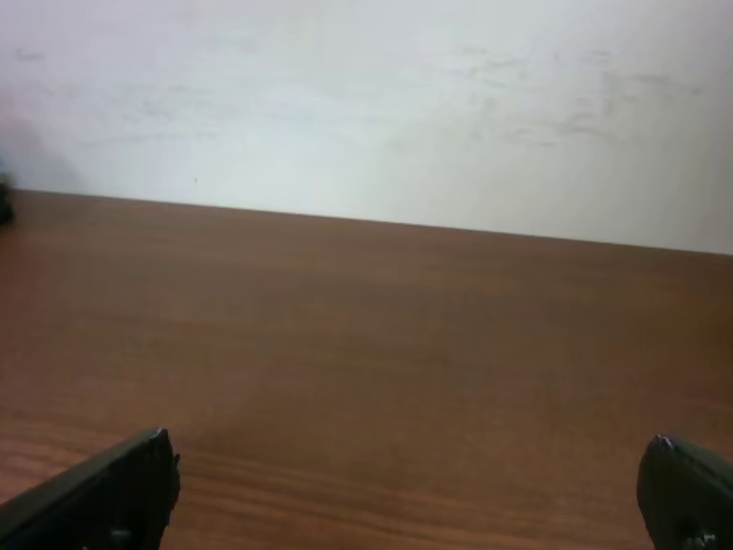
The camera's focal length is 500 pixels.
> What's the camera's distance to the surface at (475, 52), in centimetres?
52 cm.
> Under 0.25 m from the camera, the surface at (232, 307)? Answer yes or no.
No.
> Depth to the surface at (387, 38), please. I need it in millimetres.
535 mm.
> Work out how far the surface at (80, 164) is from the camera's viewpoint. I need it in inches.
27 in.
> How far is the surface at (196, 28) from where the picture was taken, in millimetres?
571 mm.
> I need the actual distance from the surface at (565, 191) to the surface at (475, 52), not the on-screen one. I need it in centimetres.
19 cm.
